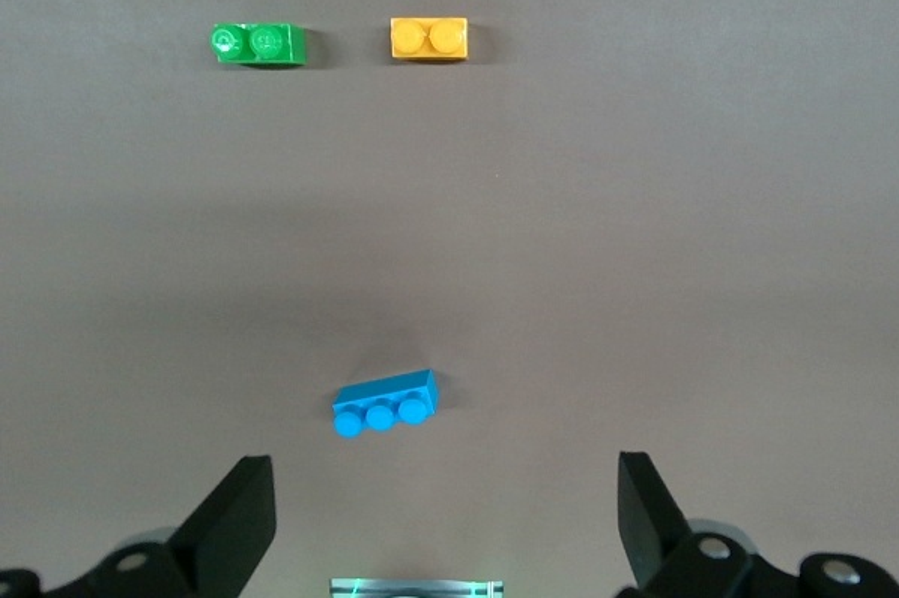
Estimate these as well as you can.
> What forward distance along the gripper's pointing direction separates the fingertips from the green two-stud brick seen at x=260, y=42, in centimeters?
32.5
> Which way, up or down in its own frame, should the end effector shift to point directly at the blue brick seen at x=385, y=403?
down
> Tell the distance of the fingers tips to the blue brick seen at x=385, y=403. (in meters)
0.422
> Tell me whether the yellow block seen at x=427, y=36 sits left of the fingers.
yep
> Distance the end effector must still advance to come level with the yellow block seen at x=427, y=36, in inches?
13.1
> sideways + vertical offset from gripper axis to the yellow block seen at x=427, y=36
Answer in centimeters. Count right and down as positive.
[-3.8, -20.4]
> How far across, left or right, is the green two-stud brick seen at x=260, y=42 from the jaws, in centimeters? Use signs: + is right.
-17.3
